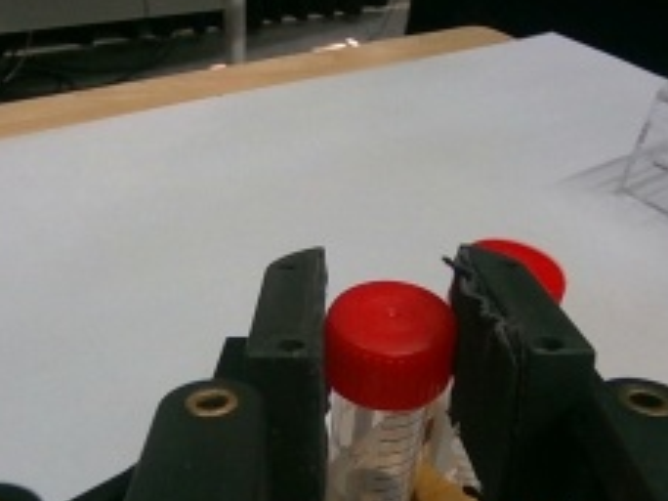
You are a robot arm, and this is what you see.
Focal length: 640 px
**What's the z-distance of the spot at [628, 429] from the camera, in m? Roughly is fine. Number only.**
0.07

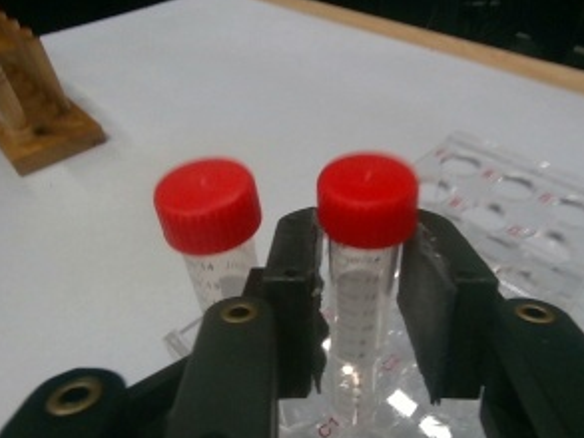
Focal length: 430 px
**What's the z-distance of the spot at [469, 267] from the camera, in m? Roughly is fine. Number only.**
0.07

